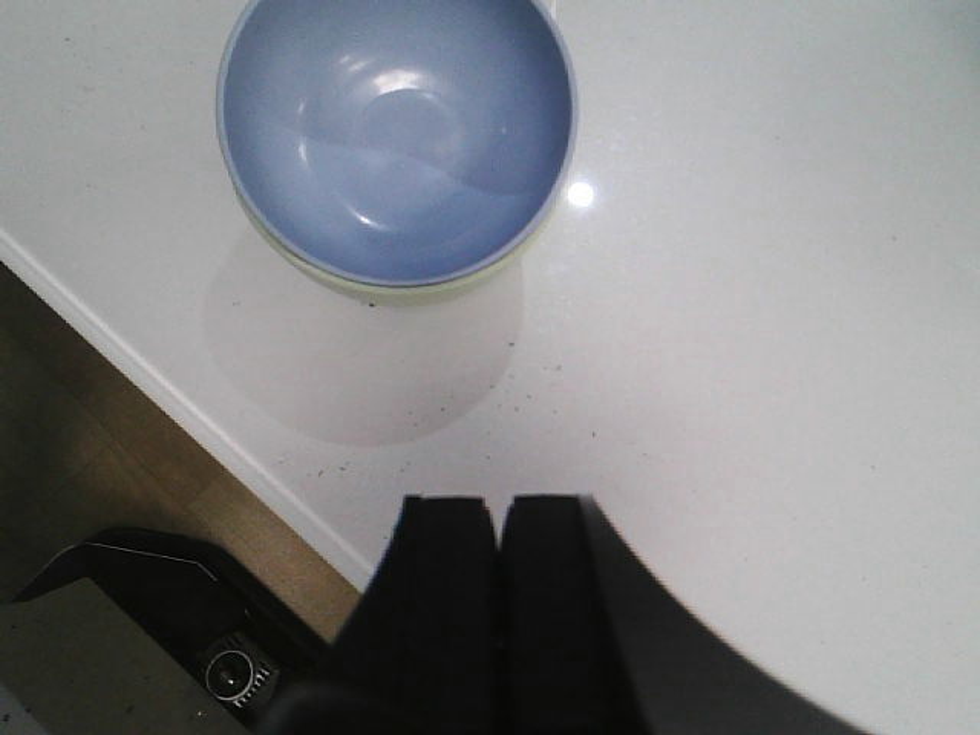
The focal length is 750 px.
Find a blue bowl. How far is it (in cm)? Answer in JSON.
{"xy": [395, 133], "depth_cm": 34.0}
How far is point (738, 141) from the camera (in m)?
0.380
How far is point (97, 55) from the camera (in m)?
0.372
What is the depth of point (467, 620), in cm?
8.4
